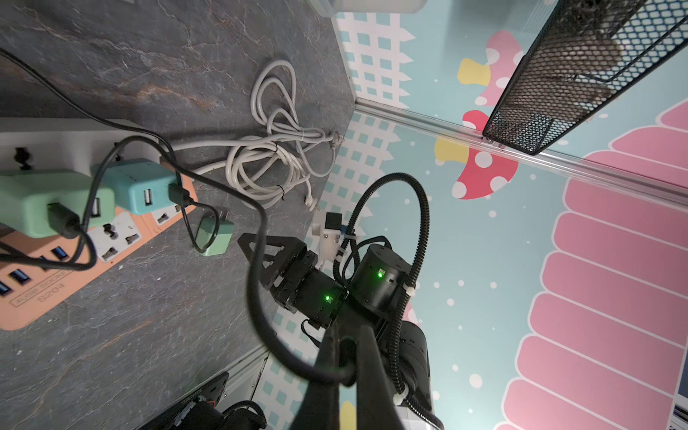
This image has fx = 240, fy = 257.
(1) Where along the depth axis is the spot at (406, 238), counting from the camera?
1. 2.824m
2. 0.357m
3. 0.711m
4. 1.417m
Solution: 3. 0.711m
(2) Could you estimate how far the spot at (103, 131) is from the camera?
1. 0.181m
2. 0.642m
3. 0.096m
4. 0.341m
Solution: 1. 0.181m
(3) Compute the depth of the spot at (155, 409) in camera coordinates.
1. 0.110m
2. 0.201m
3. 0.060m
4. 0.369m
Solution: 4. 0.369m
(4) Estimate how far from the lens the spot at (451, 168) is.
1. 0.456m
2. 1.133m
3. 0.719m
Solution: 3. 0.719m
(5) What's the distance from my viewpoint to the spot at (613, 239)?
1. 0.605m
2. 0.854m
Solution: 1. 0.605m
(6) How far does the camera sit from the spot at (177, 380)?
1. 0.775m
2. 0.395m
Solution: 2. 0.395m
